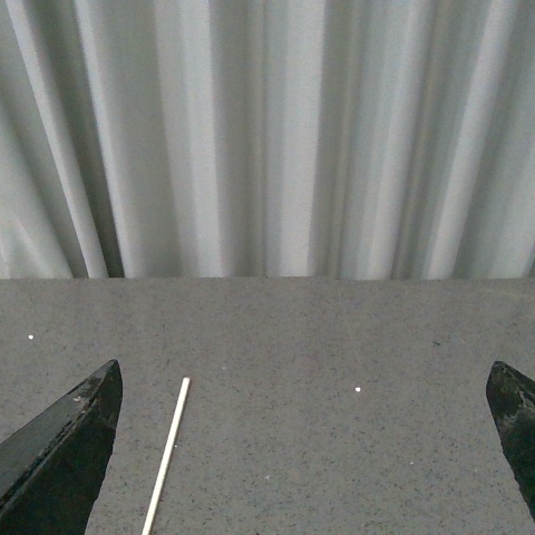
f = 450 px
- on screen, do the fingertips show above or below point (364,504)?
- Above
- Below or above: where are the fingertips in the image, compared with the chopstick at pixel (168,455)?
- Above
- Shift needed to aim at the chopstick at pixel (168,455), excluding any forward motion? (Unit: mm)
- Left 93 mm, down 284 mm
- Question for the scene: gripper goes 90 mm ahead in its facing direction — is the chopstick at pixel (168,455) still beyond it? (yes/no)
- Yes
